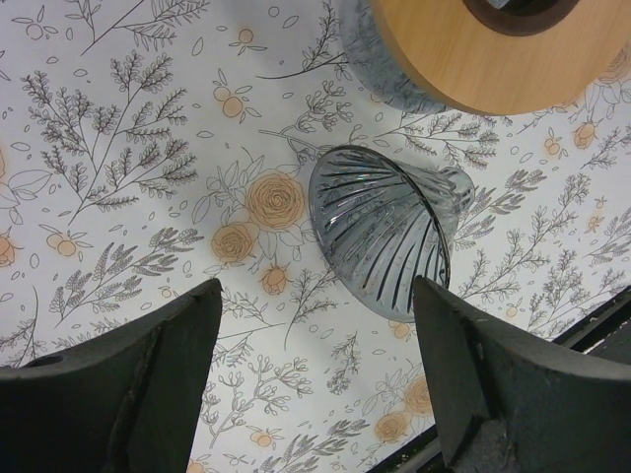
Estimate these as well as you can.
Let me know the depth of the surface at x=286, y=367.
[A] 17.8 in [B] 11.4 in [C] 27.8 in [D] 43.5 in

[B]

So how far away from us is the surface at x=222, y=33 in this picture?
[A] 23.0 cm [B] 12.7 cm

[A]

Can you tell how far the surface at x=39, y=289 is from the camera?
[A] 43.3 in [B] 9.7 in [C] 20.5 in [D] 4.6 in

[B]

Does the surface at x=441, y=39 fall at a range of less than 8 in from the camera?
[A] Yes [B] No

[A]

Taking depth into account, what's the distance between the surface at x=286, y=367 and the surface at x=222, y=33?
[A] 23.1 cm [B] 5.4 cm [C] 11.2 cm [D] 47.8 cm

[A]

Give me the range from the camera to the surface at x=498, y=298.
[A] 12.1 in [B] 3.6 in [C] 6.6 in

[A]

